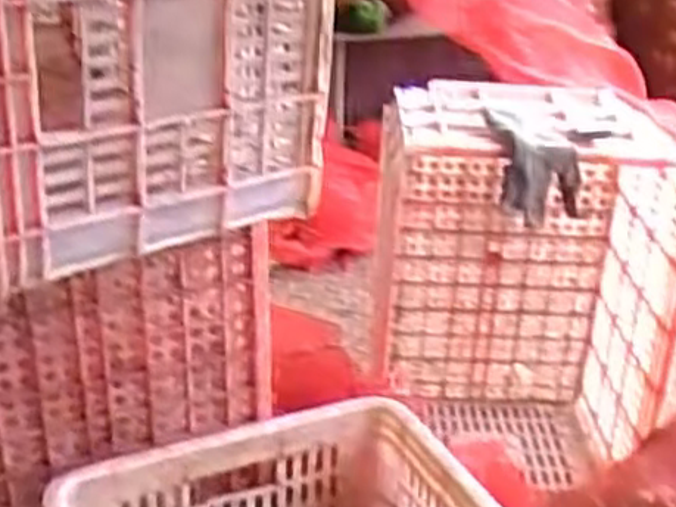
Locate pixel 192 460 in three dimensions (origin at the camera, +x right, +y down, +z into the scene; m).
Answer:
(-0.137, 0.195, 0.920)

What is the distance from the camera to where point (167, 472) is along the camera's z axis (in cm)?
91.5

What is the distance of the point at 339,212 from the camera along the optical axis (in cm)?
196.9

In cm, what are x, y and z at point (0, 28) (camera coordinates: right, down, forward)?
(-21.5, -14.3, 63.7)

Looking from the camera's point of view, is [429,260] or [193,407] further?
[429,260]

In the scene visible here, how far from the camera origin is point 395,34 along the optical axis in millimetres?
2319

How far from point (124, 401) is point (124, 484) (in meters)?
0.095

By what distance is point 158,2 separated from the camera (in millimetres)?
701

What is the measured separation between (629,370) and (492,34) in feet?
4.250

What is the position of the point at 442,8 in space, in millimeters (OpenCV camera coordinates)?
(242, -566, 2242)

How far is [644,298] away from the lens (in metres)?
1.176

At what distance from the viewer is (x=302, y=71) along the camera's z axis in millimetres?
835

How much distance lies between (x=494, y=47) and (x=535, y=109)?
3.920ft

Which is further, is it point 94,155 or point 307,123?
point 307,123

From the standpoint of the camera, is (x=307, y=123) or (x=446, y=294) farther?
(x=446, y=294)

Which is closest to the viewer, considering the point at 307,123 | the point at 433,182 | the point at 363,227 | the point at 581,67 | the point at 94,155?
the point at 94,155

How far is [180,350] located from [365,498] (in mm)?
254

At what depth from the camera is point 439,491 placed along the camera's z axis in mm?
913

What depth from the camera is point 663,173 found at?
1104 mm

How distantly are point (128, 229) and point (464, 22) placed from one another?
64.83 inches

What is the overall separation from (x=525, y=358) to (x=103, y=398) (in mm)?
705

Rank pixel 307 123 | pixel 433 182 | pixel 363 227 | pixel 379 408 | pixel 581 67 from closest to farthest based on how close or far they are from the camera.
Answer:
1. pixel 307 123
2. pixel 379 408
3. pixel 433 182
4. pixel 363 227
5. pixel 581 67

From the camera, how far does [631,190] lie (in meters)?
1.274
